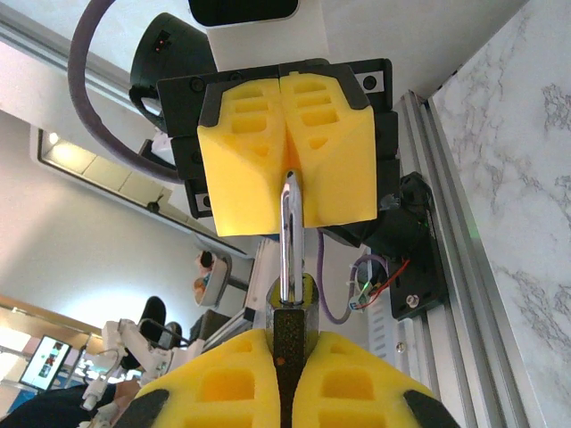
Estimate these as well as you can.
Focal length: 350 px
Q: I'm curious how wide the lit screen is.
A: 0.21 m, roughly.
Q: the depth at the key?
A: Its depth is about 0.08 m.
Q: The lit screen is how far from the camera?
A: Maybe 2.59 m.
